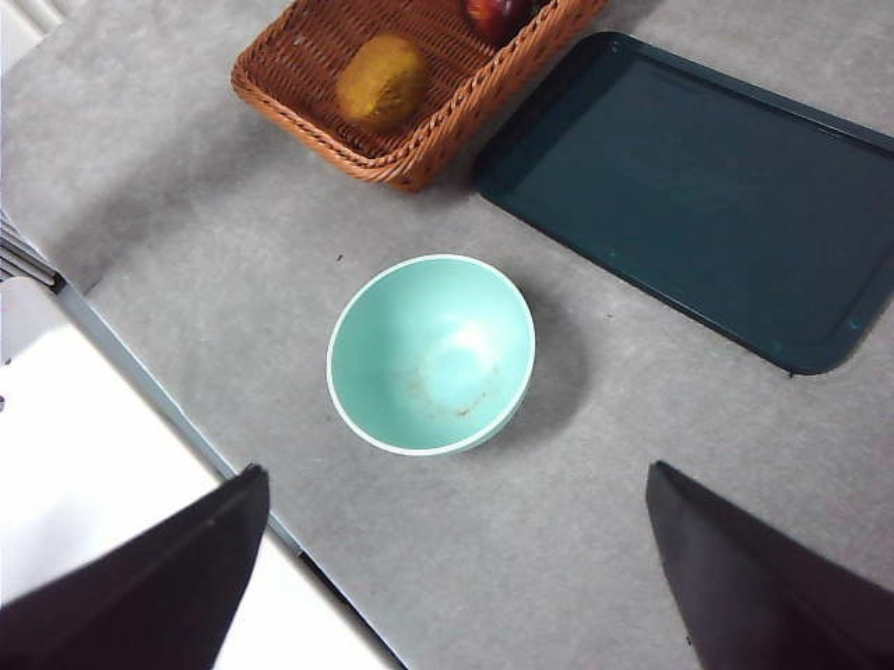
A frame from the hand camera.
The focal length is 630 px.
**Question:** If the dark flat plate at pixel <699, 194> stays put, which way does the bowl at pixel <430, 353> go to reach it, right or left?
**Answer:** right

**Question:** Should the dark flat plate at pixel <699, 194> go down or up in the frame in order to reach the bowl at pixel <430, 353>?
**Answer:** down

